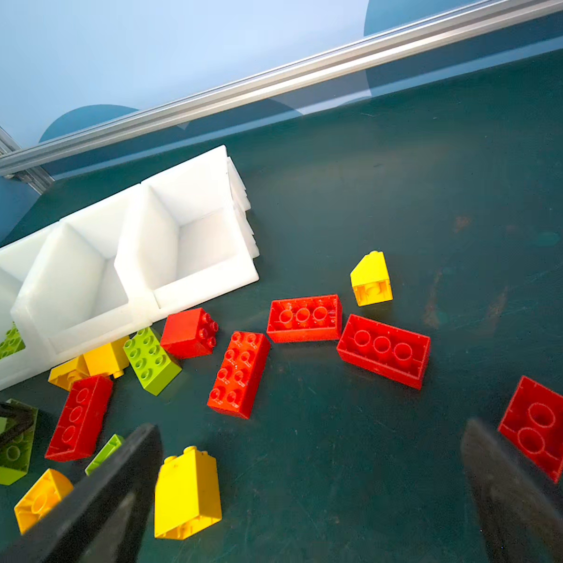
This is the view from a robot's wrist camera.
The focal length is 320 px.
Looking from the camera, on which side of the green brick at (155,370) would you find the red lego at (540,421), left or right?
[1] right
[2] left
1
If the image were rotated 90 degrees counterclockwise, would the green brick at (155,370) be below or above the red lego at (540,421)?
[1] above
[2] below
2
